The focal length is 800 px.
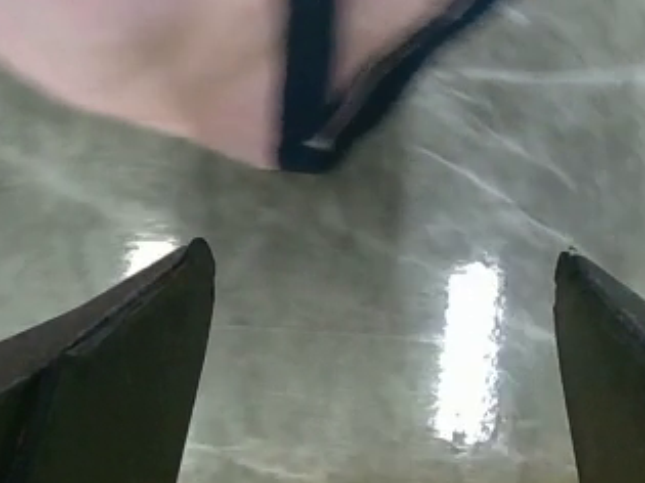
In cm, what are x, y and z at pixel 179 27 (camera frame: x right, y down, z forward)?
(-3.9, -5.9, 22.4)

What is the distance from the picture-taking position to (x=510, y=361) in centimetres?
23.7

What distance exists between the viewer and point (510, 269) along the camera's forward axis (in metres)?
0.235

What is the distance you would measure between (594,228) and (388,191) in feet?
0.210

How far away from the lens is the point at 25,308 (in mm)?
230

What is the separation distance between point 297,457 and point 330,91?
105 millimetres

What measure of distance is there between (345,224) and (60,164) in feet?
0.262

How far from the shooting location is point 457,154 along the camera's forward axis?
23.2 cm

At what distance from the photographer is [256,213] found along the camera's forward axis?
0.231 meters

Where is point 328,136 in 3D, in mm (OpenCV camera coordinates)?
(2, -30, 229)

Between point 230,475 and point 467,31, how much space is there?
0.145 meters

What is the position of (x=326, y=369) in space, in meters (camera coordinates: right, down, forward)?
(0.002, 0.036, 0.235)

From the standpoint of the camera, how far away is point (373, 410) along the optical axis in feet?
0.778

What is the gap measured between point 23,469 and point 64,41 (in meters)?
0.164

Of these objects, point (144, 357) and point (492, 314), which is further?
point (492, 314)

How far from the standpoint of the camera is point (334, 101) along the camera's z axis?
0.227m

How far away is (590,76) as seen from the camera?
9.11 inches

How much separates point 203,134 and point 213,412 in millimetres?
78

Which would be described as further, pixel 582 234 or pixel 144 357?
pixel 582 234

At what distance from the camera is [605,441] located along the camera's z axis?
4.27 inches

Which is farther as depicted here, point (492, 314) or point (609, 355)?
point (492, 314)
